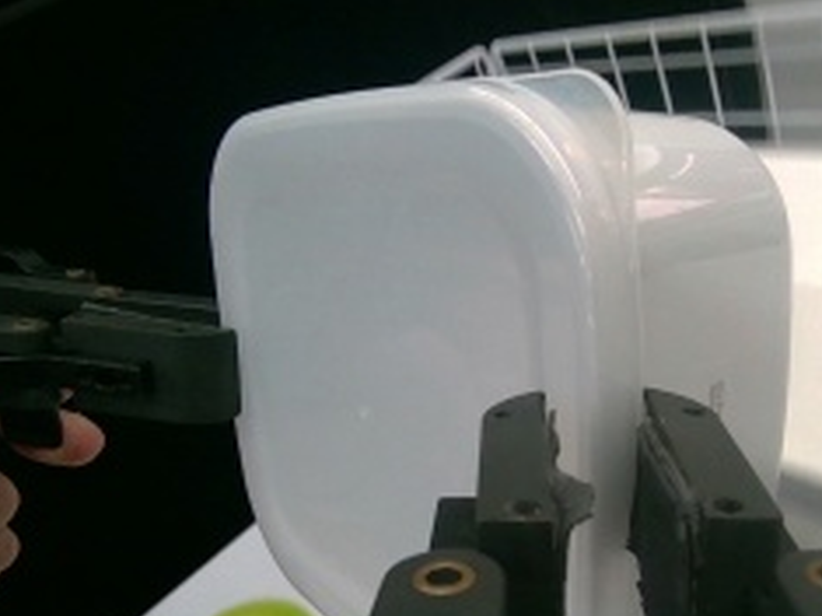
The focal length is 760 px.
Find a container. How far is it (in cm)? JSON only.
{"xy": [487, 288], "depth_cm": 13.3}
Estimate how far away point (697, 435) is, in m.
0.096
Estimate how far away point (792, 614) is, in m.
0.068
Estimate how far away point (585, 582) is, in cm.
11.8
